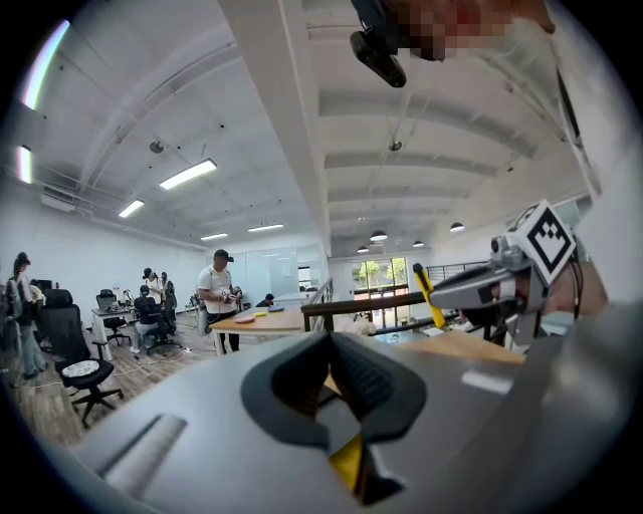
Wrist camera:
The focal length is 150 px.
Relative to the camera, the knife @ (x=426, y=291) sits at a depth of 0.193 m.
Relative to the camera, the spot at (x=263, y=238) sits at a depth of 5.601 m.
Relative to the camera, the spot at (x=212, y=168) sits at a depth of 1.718 m.
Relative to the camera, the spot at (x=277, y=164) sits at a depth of 3.070 m.
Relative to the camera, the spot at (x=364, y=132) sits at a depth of 2.434 m.
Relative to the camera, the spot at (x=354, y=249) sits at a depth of 6.075 m.
